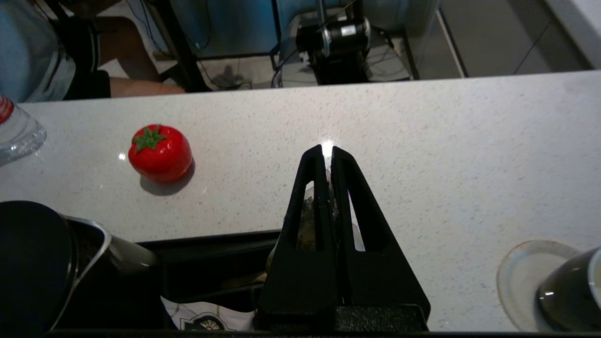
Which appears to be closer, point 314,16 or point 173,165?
point 173,165

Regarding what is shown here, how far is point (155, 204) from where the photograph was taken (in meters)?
0.421

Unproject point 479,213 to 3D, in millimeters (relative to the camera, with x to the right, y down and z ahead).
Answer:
(220, 48, 382)

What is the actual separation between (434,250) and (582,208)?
19.3 cm

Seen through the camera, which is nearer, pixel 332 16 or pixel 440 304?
pixel 440 304

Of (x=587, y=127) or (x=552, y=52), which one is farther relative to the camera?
(x=552, y=52)

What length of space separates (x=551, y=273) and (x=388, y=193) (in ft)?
0.612

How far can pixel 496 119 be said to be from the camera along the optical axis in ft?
1.460

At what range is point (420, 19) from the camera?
1.466m

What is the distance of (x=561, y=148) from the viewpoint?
1.357 ft

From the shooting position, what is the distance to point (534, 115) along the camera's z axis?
44.3 centimetres

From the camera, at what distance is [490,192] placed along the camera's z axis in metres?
0.393

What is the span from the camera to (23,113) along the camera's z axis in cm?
46.7

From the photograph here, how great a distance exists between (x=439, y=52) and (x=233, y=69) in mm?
1118

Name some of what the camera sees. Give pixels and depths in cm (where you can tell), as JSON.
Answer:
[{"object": "cup", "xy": [563, 300], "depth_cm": 28.2}, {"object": "tea bag", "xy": [305, 221]}]

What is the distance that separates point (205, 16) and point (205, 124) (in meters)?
1.340

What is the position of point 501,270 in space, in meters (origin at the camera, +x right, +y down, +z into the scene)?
(0.226, 0.109, 0.347)

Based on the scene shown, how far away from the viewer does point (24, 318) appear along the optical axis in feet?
0.596
